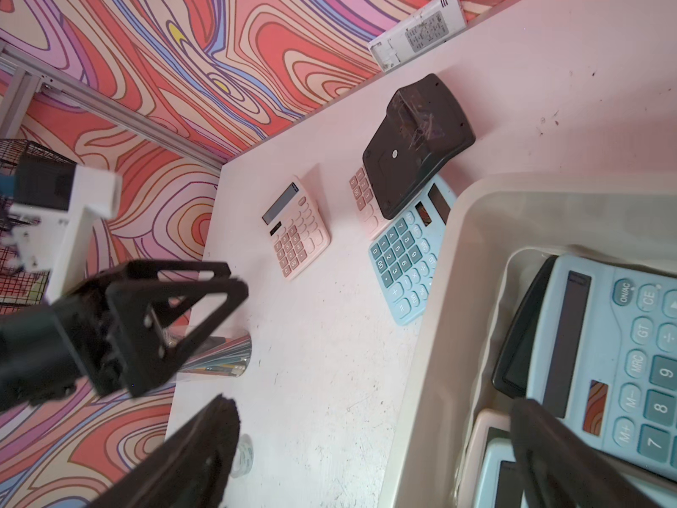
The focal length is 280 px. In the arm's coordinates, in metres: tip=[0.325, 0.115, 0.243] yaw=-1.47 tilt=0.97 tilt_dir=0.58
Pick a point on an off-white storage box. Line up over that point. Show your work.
Off-white storage box: at (430, 352)
Spot straight below the gripper: (503, 387)
Error right in the picture ≈ -0.022 m
Error up in the picture ≈ 0.023 m
Picture right, in the arm's axes = (cos(yaw), sin(yaw)) = (cos(-1.47), sin(-1.47)) = (0.101, -0.995)
Picture up, in the arm's axes = (-sin(yaw), cos(yaw)) = (0.995, 0.101)
Move = error right · picture right + error up · picture up = -0.022 · (0.101, -0.995) + 0.023 · (0.995, 0.101) = (0.021, 0.024) m
New position = tip + move = (0.325, 0.115) + (0.021, 0.024) = (0.346, 0.139) m
Length of the move = √(0.021² + 0.024²) = 0.032 m
Lined up before the move (within 0.02 m)? 0.032 ≥ 0.02, so no
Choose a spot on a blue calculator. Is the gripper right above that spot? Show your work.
Blue calculator: at (404, 255)
Spot straight below the gripper: (503, 387)
Error right in the picture ≈ -0.105 m
Error up in the picture ≈ 0.138 m
Picture right, in the arm's axes = (cos(yaw), sin(yaw)) = (cos(-1.47), sin(-1.47)) = (0.101, -0.995)
Picture up, in the arm's axes = (-sin(yaw), cos(yaw)) = (0.995, 0.101)
Move = error right · picture right + error up · picture up = -0.105 · (0.101, -0.995) + 0.138 · (0.995, 0.101) = (0.127, 0.118) m
New position = tip + move = (0.325, 0.115) + (0.127, 0.118) = (0.452, 0.233) m
Length of the move = √(0.127² + 0.118²) = 0.173 m
Lined up (within 0.02 m)? 0.173 ≥ 0.02, so no
